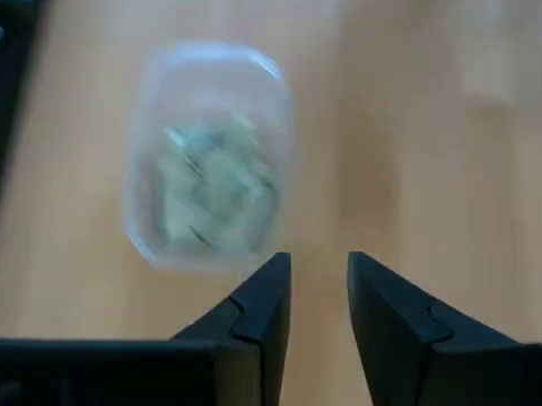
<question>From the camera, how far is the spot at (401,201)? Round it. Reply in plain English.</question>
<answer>About 26 centimeters from the camera.</answer>
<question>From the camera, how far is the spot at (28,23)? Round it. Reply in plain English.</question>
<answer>About 30 centimeters from the camera.</answer>
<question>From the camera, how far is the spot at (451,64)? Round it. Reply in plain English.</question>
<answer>About 29 centimeters from the camera.</answer>
